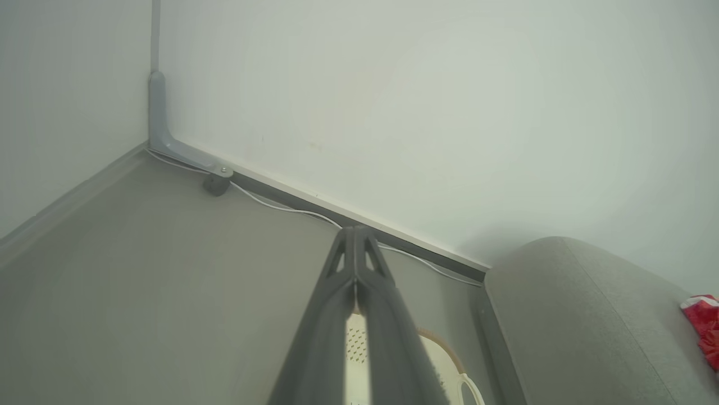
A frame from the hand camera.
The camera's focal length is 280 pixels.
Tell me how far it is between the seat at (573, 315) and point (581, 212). Somewhere around 383 mm.
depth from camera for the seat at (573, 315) It's 512 mm away.
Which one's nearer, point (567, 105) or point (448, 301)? Going with point (567, 105).
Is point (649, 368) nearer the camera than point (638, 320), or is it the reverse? Point (649, 368), by the look of it.
